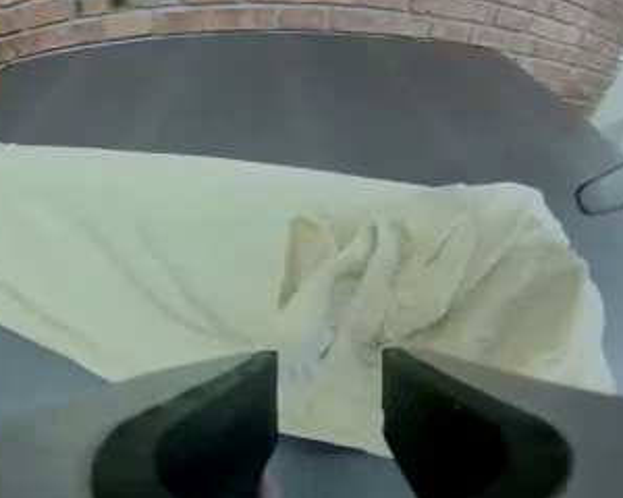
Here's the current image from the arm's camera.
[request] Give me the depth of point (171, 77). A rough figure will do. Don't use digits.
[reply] four hundred seventeen millimetres
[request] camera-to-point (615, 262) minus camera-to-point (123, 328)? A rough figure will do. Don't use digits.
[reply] fifty-three millimetres
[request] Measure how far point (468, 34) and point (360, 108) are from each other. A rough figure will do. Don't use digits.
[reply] five hundred twelve millimetres
